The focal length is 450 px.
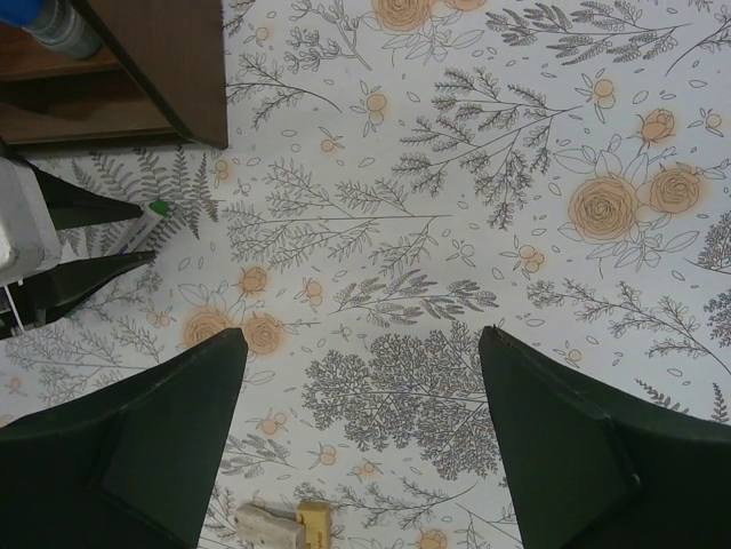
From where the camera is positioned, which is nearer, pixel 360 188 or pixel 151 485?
pixel 151 485

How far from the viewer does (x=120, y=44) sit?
0.689 feet

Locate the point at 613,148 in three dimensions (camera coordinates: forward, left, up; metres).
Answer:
(0.269, -0.150, 0.079)

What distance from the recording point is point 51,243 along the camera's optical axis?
16.1cm

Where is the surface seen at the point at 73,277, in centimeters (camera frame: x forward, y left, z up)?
(23.2, 15.3, 0.1)

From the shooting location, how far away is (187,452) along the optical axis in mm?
102

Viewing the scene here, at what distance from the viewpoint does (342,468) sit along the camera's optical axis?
0.317 meters

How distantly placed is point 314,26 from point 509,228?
7.29 inches

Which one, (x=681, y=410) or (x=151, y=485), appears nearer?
(x=151, y=485)

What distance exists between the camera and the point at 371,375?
308 millimetres

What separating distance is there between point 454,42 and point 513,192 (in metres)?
0.102

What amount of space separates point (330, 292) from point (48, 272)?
0.527 ft

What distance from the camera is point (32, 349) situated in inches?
14.09

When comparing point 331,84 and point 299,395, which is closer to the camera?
point 331,84

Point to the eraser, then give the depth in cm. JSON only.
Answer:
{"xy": [281, 526], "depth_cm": 30.6}

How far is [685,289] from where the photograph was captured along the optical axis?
267mm

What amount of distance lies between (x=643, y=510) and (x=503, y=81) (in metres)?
0.269

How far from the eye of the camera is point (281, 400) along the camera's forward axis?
321 millimetres
